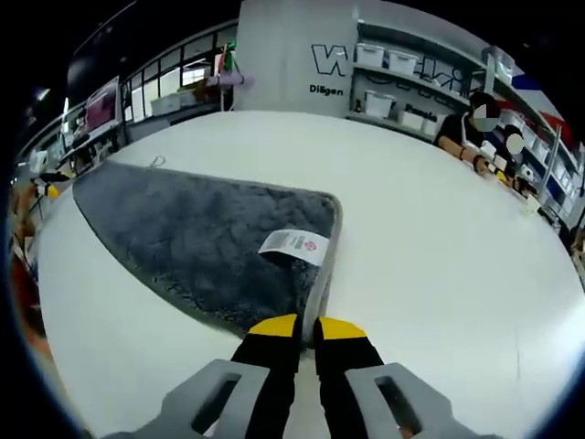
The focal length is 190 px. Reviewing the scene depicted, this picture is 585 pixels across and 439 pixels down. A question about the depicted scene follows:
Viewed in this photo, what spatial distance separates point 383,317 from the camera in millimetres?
123

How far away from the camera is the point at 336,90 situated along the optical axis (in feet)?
6.673

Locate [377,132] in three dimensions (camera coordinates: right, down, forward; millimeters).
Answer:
(305, -391, 680)

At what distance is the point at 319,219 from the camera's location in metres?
0.181

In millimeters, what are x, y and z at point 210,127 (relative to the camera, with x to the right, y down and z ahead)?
(-344, -374, 592)

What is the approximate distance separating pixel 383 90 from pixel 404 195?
2.460m

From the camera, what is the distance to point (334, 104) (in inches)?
85.24

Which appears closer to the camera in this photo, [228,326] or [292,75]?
[228,326]

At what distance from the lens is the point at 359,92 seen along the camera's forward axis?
1.957 metres

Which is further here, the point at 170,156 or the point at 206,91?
the point at 206,91

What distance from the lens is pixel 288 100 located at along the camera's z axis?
2243mm

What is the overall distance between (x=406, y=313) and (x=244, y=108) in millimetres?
3008

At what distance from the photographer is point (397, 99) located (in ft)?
6.061

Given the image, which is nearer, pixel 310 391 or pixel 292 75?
pixel 310 391

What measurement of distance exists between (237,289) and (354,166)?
0.291 m

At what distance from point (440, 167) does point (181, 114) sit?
259.3 cm

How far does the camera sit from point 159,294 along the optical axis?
0.126 metres
